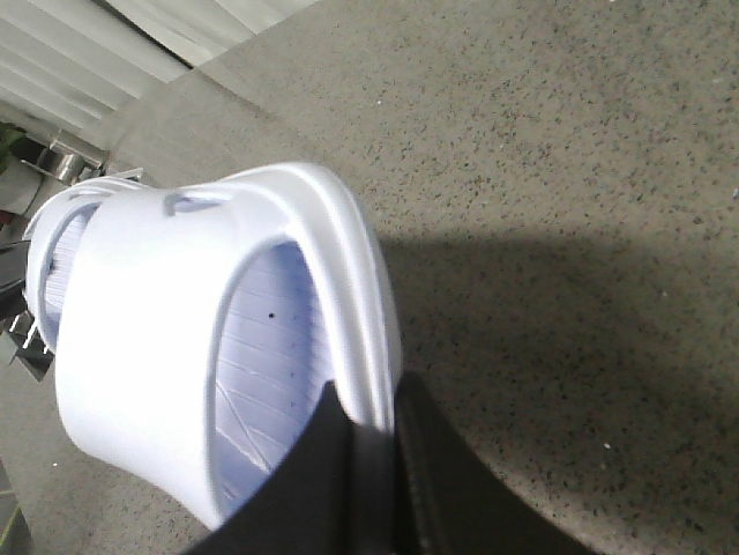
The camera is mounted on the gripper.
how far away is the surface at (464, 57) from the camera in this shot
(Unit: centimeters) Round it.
approx. 39 cm
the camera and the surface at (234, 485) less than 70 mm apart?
no
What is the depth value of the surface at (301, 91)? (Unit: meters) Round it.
approx. 0.57 m
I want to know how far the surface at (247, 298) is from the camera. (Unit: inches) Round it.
approx. 6 in
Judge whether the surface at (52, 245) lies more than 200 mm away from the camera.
yes
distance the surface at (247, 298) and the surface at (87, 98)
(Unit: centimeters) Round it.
approx. 126 cm
